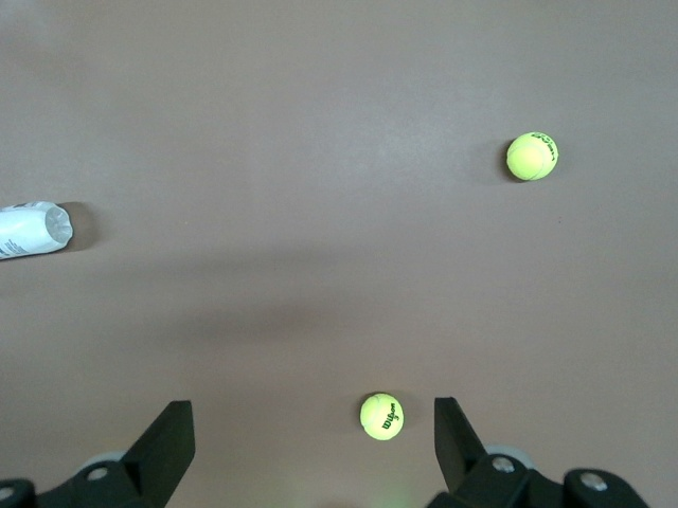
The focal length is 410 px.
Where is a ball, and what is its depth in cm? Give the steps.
Position in the image: (381, 416)
Edge pixels: (381, 393), (381, 440)
Span in pixels = 440 − 393 = 47 px
Physical span ≈ 7.0 cm
Depth = focal length × physical span ÷ span in pixels = 410 × 7.0 ÷ 47 = 61.1 cm
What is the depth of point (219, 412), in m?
0.682
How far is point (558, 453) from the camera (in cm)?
69.0
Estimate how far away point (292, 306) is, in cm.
65.2
